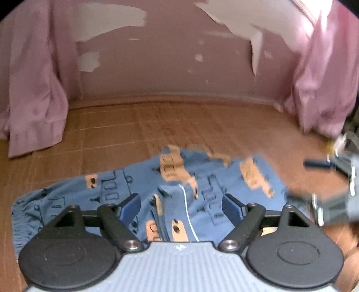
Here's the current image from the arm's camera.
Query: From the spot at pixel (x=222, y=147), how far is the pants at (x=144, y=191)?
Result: approximately 185mm
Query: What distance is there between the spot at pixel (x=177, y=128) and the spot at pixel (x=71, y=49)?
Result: approximately 370mm
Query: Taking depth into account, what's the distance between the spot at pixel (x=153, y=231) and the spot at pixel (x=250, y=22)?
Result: approximately 670mm
